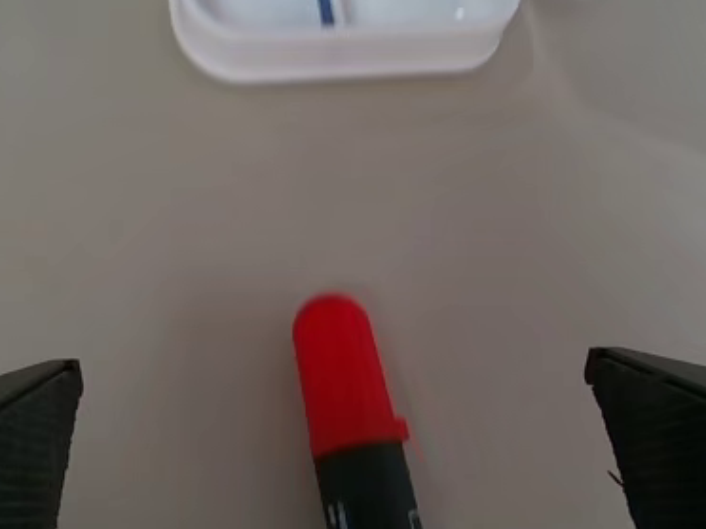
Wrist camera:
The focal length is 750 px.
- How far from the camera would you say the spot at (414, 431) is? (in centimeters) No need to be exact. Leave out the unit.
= 16
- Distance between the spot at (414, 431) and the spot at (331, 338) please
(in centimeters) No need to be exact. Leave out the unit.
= 3
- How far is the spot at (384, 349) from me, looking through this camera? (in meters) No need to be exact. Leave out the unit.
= 0.17
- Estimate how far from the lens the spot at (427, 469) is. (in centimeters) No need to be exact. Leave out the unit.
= 16
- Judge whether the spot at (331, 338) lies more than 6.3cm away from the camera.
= yes
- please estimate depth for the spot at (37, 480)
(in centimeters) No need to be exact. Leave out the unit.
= 8
